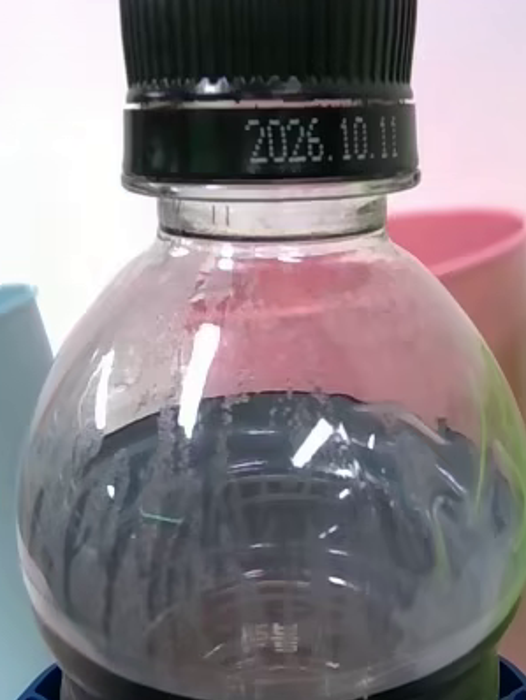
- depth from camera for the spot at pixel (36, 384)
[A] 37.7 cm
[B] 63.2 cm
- A
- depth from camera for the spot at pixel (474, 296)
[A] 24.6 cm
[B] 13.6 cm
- A
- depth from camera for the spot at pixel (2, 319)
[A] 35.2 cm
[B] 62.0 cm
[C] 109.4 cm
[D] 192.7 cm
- A
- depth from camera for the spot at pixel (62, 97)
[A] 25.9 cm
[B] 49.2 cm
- B
